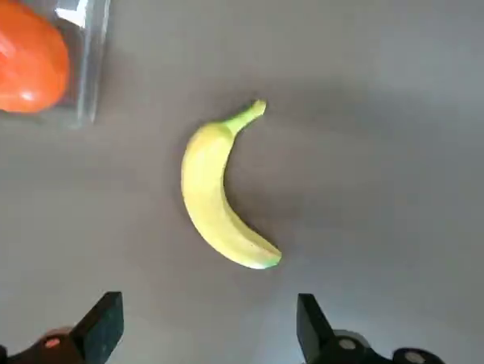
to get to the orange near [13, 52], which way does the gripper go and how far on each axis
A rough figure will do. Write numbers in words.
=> Left: thirteen centimetres / up: fourteen centimetres / forward: six centimetres
